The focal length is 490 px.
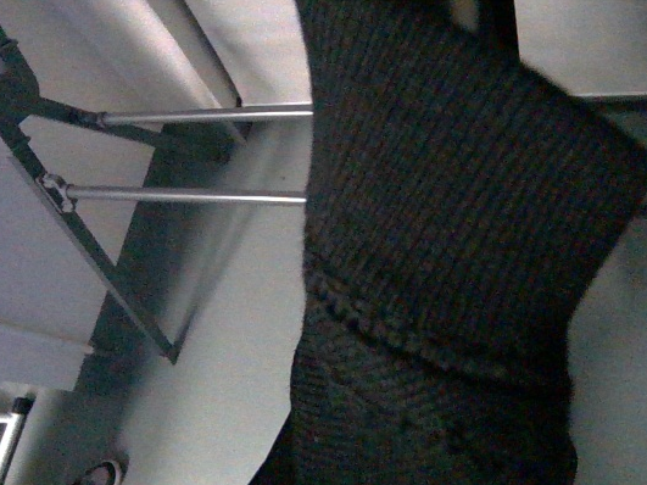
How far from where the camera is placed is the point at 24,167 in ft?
2.689

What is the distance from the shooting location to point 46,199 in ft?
2.811

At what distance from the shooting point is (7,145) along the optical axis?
791mm

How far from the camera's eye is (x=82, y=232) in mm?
945

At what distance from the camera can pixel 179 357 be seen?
4.097ft
